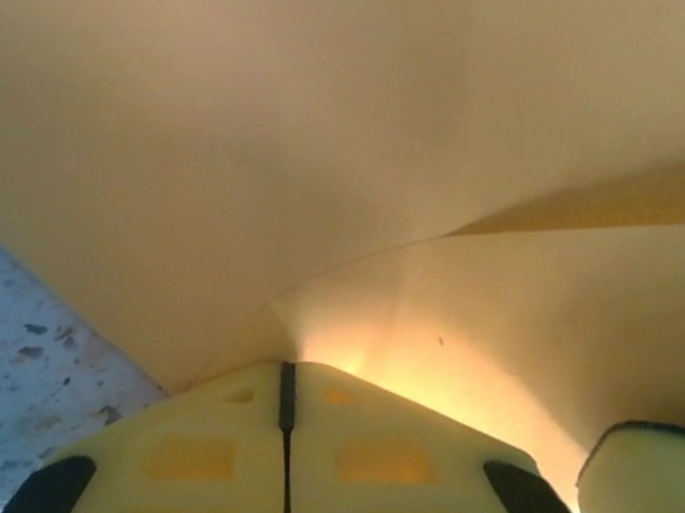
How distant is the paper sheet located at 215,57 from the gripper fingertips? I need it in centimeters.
5.6 centimeters
